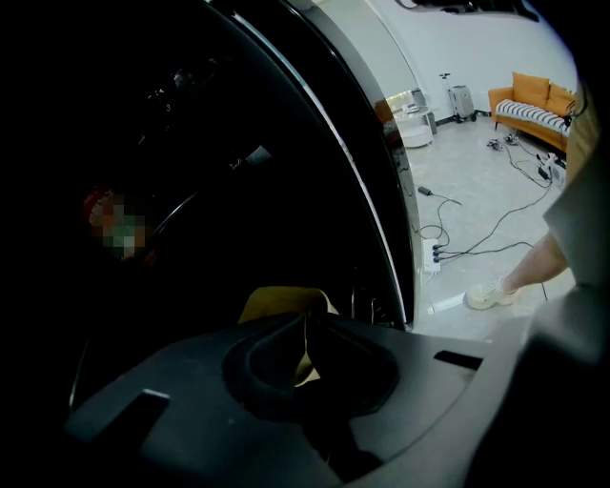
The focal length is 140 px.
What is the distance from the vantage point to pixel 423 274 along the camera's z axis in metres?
0.758

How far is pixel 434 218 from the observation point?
929mm

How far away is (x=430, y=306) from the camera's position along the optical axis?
2.078ft

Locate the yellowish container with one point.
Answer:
[277,303]

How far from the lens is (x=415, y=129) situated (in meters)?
1.529

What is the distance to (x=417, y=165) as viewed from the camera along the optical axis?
1.411 meters

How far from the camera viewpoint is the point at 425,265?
2.544ft

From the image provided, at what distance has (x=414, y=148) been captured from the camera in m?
1.659

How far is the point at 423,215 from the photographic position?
1.011 meters
